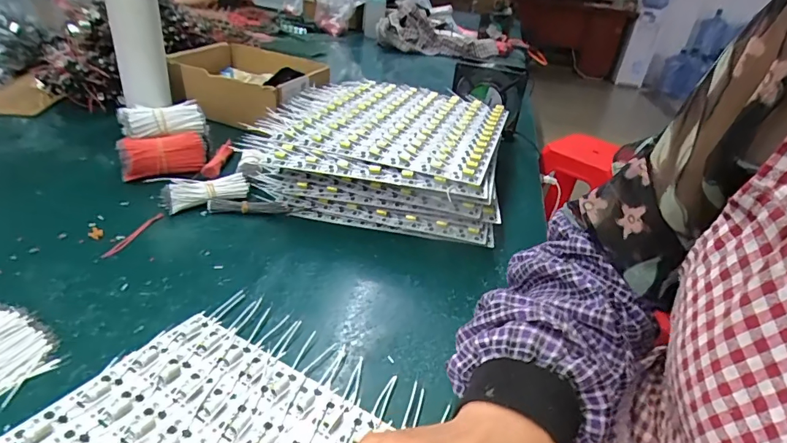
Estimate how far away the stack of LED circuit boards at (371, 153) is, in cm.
61.6
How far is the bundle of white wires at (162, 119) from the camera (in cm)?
56.4
